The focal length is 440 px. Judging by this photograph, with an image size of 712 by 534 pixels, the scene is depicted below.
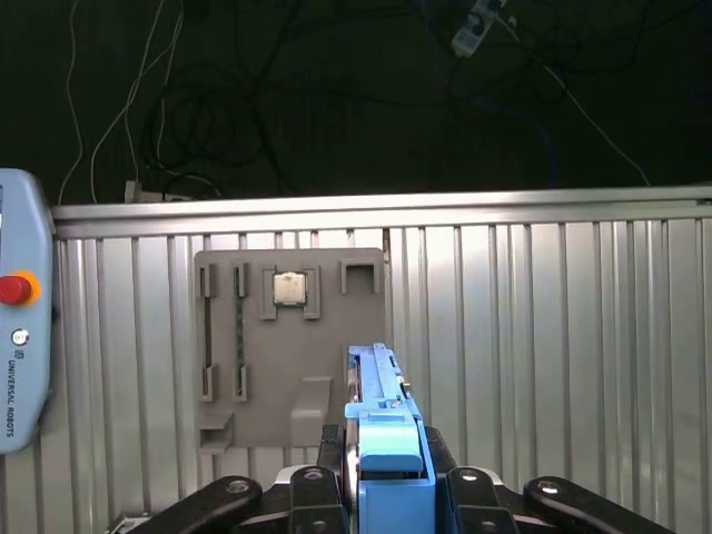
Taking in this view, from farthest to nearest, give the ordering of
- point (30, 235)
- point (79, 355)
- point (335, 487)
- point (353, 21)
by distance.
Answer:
point (353, 21), point (79, 355), point (30, 235), point (335, 487)

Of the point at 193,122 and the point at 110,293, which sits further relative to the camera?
the point at 193,122

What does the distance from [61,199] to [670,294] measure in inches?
59.90

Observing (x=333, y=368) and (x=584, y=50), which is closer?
(x=333, y=368)

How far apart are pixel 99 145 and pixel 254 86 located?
50.3cm

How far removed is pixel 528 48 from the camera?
1.32 metres

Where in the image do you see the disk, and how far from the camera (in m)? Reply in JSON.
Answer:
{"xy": [383, 389], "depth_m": 0.169}

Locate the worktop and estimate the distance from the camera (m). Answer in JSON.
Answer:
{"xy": [556, 334], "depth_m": 0.499}

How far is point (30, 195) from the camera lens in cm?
44.9

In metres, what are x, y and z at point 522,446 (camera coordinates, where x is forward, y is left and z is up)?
(0.499, -0.190, -0.199)

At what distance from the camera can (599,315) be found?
499 mm

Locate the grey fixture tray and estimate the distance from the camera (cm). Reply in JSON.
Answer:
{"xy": [290, 356], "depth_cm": 48.4}

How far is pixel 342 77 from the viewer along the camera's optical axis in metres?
1.32

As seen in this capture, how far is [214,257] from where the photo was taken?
1.575 feet

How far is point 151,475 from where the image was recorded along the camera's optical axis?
0.49 meters

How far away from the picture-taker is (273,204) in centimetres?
48.9

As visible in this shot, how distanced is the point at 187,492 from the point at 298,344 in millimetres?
208

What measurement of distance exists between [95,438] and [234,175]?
0.96 m

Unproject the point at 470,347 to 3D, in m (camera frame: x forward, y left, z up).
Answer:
(0.497, -0.129, -0.085)

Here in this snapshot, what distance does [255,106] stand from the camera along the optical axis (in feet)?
4.32
